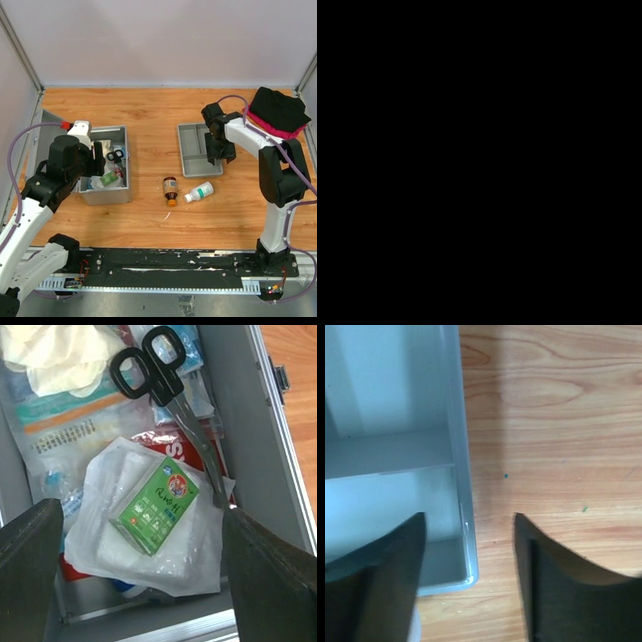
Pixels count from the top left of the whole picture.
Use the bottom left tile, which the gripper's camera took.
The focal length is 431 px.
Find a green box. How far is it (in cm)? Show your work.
Position in the image: (155, 506)
Endpoints: (130, 542), (185, 474)
Size in pixels = √((185 - 130)² + (542 - 474)²) = 87 px
True size ≈ 5.7 cm
Distance = focal length · true size / size in pixels = 431 · 5.7 / 87 = 28.2 cm
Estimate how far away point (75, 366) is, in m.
0.28
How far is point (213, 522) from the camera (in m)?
0.31
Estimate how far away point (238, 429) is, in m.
0.29
